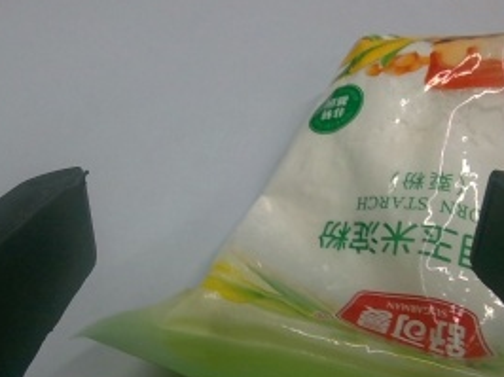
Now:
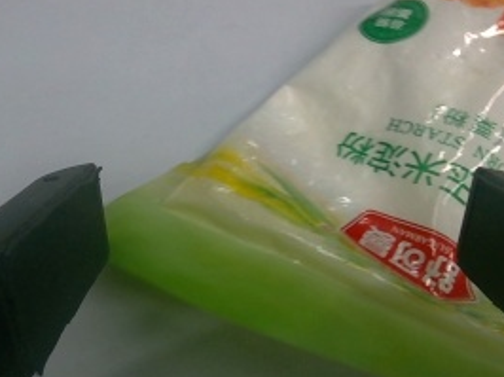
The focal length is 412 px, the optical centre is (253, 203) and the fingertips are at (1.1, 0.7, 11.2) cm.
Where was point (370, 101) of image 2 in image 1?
[336, 188]
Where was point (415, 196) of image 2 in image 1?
[399, 266]
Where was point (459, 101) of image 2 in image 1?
[412, 164]
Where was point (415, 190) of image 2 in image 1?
[397, 261]
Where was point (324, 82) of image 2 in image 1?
[293, 182]
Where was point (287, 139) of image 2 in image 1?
[271, 242]
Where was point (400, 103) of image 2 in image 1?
[361, 181]
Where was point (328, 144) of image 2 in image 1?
[310, 238]
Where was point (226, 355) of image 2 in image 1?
out of view
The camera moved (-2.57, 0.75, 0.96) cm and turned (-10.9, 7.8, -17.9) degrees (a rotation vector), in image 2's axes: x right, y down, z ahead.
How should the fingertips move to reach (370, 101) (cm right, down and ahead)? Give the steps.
In image 1: (336, 188)
Lens distortion: small
Corrected for the turn = (336, 188) rotated by (10.9, -7.8, 17.9) degrees = (293, 128)
Parallax in x = 293 - 370 = -77 px
Pixels from centre = 293 - 253 = 40 px
Depth = (focal length * move right - pixels from centre * move ahead) / parallax = (412 * (-2.57) - 40 * 0.96) / (-77) = (-1058.84 - 38.4) / (-77) = -1097.24 / (-77) = 14.2 cm
Right of the camera = (x - centre x) * depth / focal length = (370 - 253) * 14.2 / 412 = 4.0 cm
Down from the camera = (y - centre y) * depth / focal length = (101 - 203) * 14.2 / 412 = -3.5 cm
From the fingertips = (right, down, depth) - fingertips = (4.0, -3.5, 14.2) - (1.1, 0.7, 11.2) = (2.9, -4.2, 3.0) cm
Would closing now pinch that exact spot? no
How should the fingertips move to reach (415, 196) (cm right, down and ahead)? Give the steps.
In image 1: (399, 266)
Lens distortion: small
Corrected for the turn = (399, 266) rotated by (10.9, -7.8, 17.9) degrees = (324, 219)
Parallax in x = 324 - 415 = -91 px
Pixels from centre = 324 - 253 = 71 px
Depth = (focal length * move right - pixels from centre * move ahead) / parallax = (412 * (-2.57) - 71 * 0.96) / (-91) = (-1058.84 - 68.16) / (-91) = -1127 / (-91) = 12.4 cm
Right of the camera = (x - centre x) * depth / focal length = (415 - 253) * 12.4 / 412 = 4.9 cm
Down from the camera = (y - centre y) * depth / focal length = (196 - 203) * 12.4 / 412 = -0.2 cm
From the fingertips = (right, down, depth) - fingertips = (4.9, -0.2, 12.4) - (1.1, 0.7, 11.2) = (3.8, -0.9, 1.2) cm
Would closing now pinch that exact spot? maybe
